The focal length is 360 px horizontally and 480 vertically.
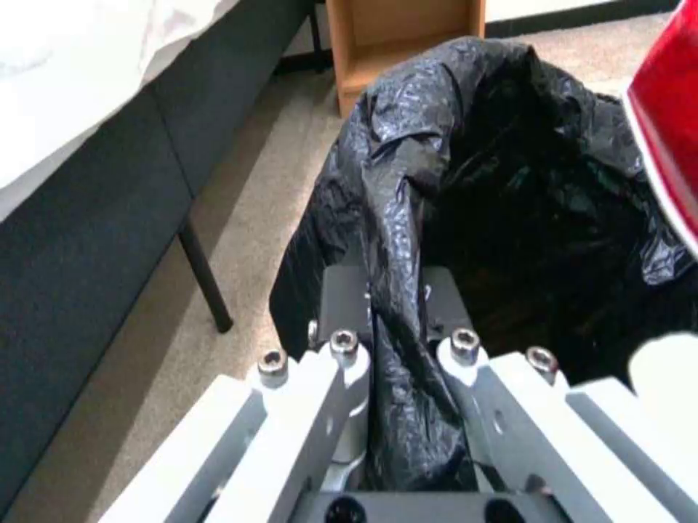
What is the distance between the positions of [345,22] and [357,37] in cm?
17.0

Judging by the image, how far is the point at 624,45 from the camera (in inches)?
41.26

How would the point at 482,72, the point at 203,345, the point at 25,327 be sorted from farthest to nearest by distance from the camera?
the point at 203,345 > the point at 25,327 > the point at 482,72

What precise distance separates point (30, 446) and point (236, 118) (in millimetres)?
453

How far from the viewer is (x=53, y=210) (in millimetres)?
288

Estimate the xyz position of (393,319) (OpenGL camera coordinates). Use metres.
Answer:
(0.014, -0.013, -0.104)

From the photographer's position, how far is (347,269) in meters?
0.12

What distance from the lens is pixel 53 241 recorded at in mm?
288

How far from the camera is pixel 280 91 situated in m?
1.26

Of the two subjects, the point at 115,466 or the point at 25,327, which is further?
the point at 115,466

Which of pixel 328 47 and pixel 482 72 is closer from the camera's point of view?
pixel 482 72

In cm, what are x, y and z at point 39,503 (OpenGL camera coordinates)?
(-38.5, -22.7, -44.3)

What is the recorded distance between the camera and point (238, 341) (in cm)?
58.5

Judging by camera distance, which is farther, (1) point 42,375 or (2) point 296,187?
(2) point 296,187

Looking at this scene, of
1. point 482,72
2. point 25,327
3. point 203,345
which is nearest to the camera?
point 482,72

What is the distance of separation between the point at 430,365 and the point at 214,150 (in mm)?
516

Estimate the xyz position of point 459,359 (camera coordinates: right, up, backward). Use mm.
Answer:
(30, -20, -97)

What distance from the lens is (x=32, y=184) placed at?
25.5 centimetres

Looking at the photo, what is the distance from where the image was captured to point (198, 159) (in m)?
0.50

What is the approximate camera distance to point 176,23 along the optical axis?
0.38 m

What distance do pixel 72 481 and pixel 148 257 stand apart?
26.2 cm

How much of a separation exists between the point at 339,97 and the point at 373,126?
94.1cm

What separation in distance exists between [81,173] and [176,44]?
16.7 centimetres
